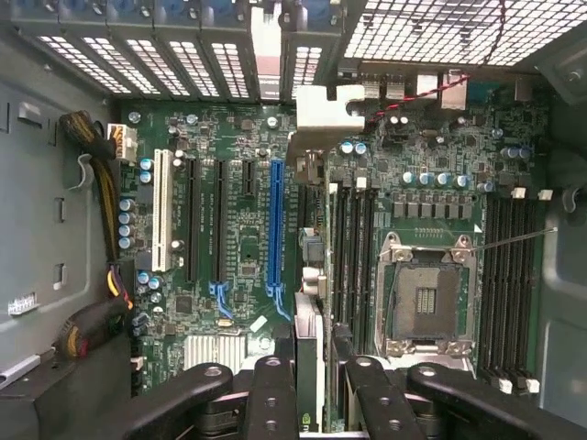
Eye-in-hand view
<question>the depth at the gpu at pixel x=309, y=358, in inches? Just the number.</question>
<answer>5.0</answer>
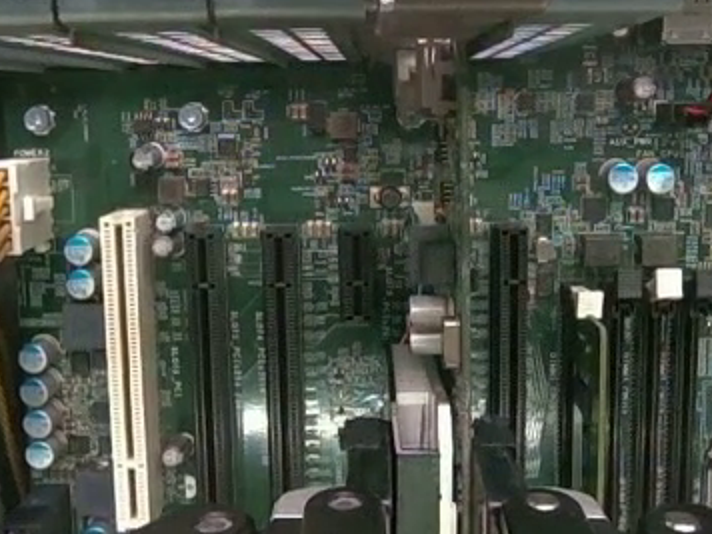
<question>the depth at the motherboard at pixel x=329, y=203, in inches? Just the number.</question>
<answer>8.4</answer>
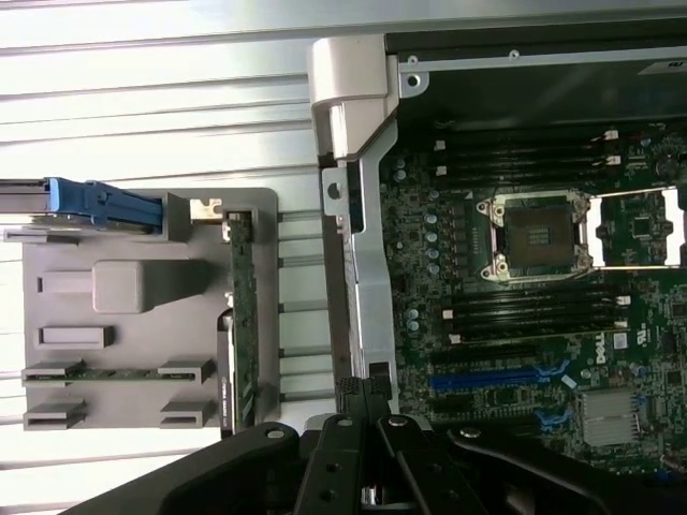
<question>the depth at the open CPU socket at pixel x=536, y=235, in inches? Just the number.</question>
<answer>13.9</answer>
